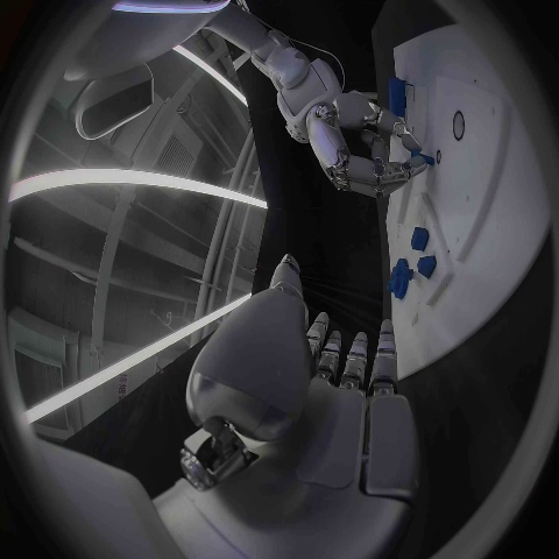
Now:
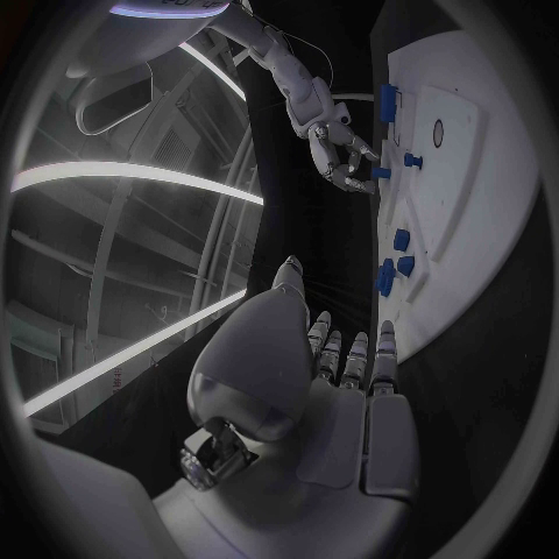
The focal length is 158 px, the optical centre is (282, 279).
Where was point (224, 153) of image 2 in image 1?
[226, 158]
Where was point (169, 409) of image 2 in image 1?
[175, 416]
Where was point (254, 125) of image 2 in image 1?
[256, 128]
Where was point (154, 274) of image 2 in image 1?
[158, 280]
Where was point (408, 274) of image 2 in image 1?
[428, 275]
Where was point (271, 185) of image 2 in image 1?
[274, 188]
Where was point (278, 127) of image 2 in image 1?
[281, 129]
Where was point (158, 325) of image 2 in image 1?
[164, 331]
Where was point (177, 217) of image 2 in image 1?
[181, 222]
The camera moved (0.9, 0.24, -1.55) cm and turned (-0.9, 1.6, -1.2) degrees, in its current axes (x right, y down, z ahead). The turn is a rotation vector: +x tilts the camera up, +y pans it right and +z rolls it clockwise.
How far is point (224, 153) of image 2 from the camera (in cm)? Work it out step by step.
Same point in image 1: (226, 158)
Lens distortion: too large to triangulate
Estimated depth ≈ 262.3 cm
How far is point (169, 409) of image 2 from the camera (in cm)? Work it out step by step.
Same point in image 1: (175, 416)
Lens distortion: too large to triangulate
Estimated depth ≈ 57.8 cm
